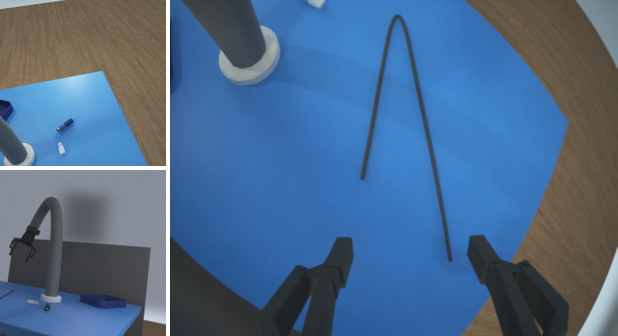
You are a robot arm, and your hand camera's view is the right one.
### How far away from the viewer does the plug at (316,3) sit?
278 mm.

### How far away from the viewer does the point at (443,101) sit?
346 mm.

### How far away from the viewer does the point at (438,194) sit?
332 mm.

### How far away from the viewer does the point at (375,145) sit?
311 mm.

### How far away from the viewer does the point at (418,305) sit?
322 mm.

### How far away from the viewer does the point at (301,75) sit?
283 mm.

